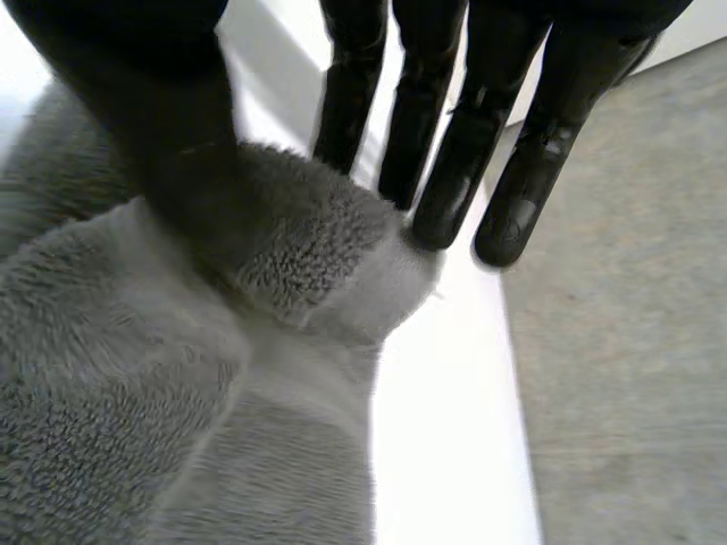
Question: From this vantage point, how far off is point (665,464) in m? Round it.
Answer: I'd estimate 0.53m.

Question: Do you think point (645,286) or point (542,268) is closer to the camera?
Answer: Looks like point (645,286).

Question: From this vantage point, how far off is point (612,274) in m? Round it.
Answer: About 0.65m.

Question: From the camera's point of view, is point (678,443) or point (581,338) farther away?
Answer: Probably point (581,338).

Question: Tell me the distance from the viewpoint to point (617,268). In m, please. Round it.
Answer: That's 0.65m.

